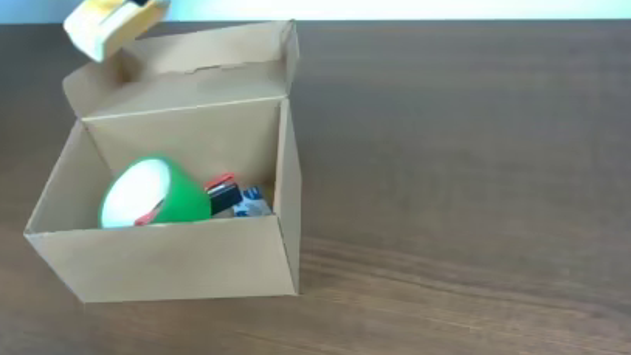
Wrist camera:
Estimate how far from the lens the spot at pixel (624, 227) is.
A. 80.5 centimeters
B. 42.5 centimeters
B. 42.5 centimeters
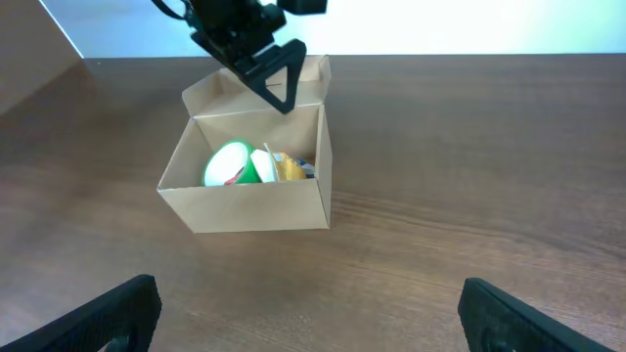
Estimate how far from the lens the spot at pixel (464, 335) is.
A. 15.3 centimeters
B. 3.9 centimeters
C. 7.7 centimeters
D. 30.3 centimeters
D. 30.3 centimeters
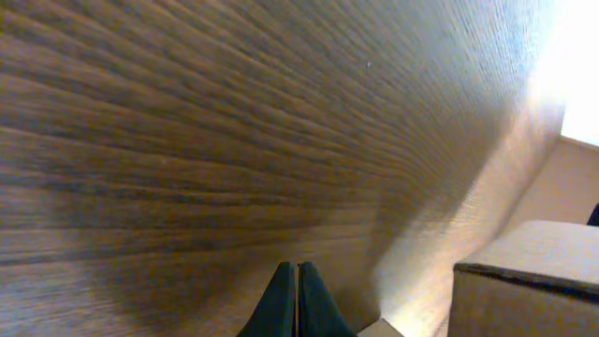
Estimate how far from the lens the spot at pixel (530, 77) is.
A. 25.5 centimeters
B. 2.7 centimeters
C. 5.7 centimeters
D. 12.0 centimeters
A. 25.5 centimeters
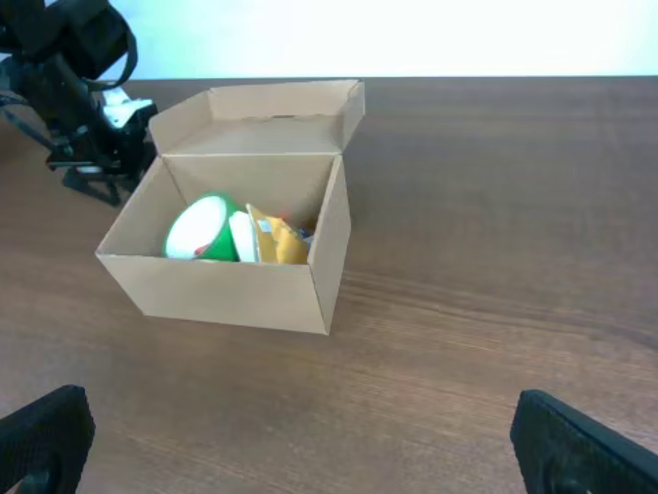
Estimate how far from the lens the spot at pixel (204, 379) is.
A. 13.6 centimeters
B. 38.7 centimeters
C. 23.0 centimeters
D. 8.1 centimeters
B. 38.7 centimeters
